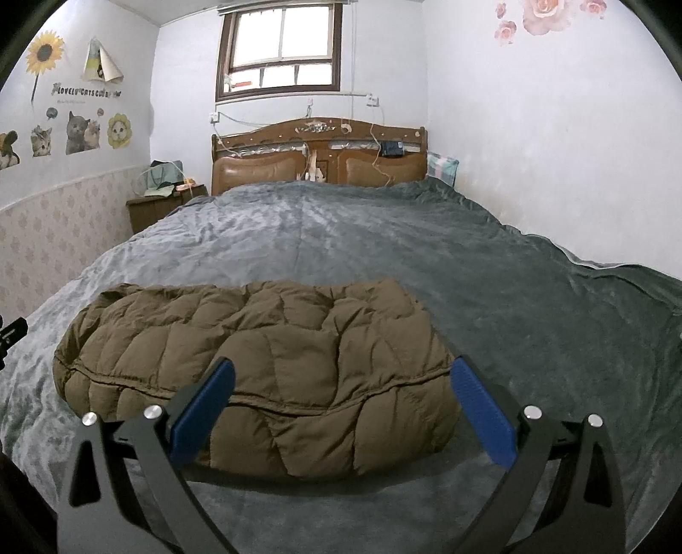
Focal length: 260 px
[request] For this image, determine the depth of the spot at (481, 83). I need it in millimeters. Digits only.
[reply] 1044
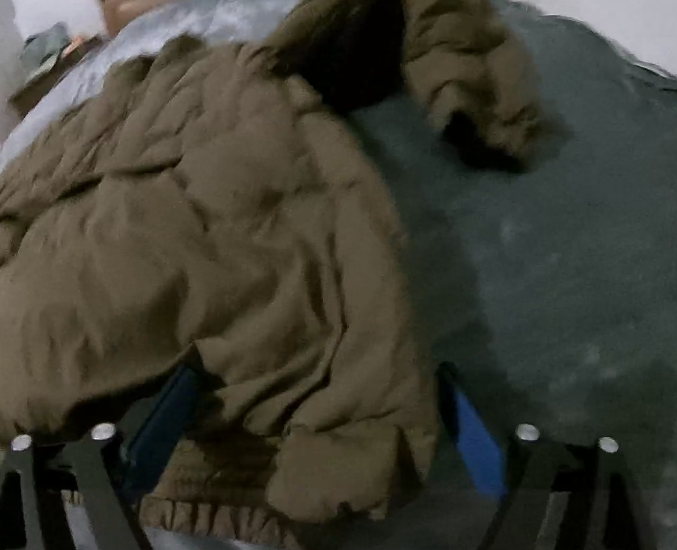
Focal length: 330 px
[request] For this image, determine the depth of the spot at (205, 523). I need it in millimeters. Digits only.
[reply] 91
